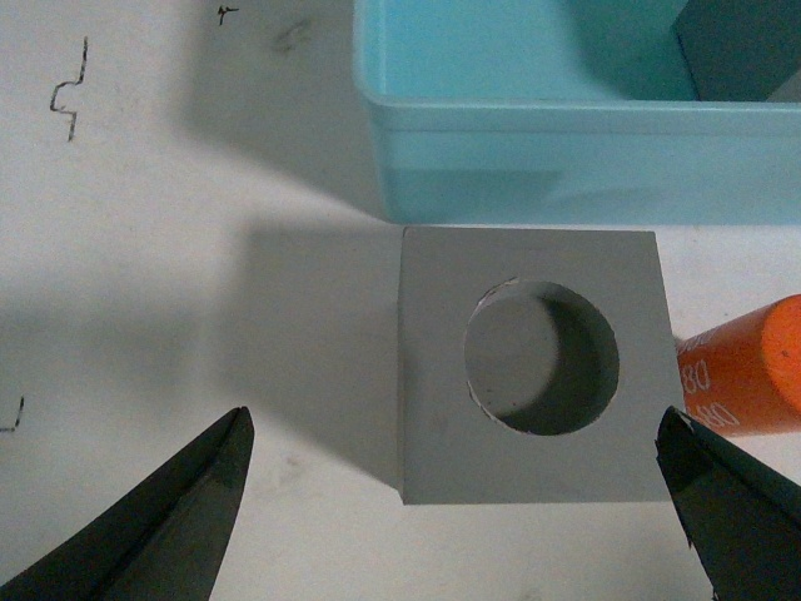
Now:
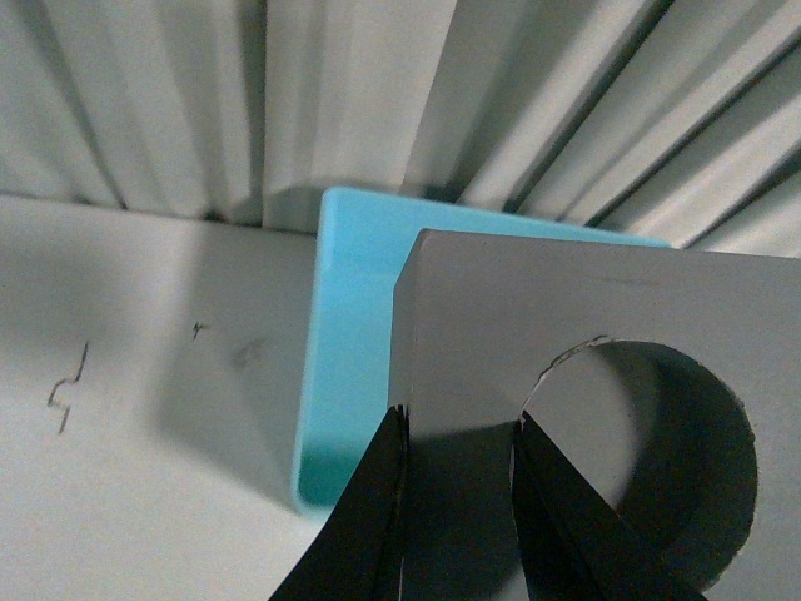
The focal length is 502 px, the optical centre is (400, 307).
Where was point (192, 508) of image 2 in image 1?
[242, 216]
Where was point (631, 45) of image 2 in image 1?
out of view
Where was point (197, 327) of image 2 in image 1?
[222, 11]
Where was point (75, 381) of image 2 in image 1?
[79, 82]
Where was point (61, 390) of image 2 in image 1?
[64, 93]
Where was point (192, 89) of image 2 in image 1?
out of view
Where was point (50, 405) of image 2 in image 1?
[53, 110]
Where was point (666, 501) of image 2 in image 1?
moved
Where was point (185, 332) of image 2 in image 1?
[208, 18]
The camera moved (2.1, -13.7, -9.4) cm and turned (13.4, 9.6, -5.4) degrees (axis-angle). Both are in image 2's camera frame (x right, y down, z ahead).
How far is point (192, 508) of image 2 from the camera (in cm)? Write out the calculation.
Same point in image 1: (242, 216)
Lens distortion: small
With the camera's turn undone = (242, 216) rotated by (-13.4, -9.6, 5.4) degrees = (152, 313)
Disparity in y = 313 - 508 = -195 px
Pixels from centre = 313 - 307 = 6 px
Depth = (focal length * move down - pixels from centre * move ahead) / disparity = (502 * (-13.7) - 6 * (-9.4)) / (-195) = (-6877.4 - (-56.4)) / (-195) = -6821 / (-195) = 35.0 cm
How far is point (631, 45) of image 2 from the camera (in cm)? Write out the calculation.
Same point in image 1: out of view, so can't triangulate
Depth by eye ≈ 31.9 cm
